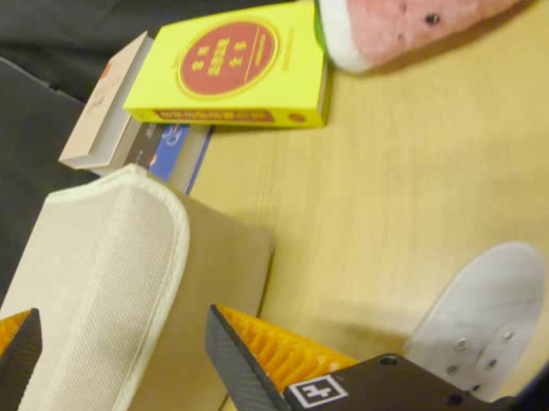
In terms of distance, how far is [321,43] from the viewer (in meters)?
0.325

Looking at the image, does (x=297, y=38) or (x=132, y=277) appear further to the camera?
(x=297, y=38)

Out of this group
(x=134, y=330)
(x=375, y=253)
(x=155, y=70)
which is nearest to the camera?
(x=134, y=330)

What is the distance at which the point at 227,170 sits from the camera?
416 millimetres

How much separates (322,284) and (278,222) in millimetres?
90

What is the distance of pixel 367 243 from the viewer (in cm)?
27.5

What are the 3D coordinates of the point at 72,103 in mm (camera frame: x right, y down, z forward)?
(-570, -340, 813)

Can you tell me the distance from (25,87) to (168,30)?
0.607 meters

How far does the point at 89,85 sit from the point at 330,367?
3.139 ft

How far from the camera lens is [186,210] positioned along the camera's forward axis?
210mm

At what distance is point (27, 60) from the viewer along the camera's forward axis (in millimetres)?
664

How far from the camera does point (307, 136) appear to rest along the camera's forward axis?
0.361 m

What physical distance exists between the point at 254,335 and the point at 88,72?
88.3 cm

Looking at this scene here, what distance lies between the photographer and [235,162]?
0.411 metres

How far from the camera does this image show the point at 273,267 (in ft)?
1.048

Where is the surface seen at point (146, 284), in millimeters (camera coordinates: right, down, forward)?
(-70, 54, 183)

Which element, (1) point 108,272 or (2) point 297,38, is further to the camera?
(2) point 297,38
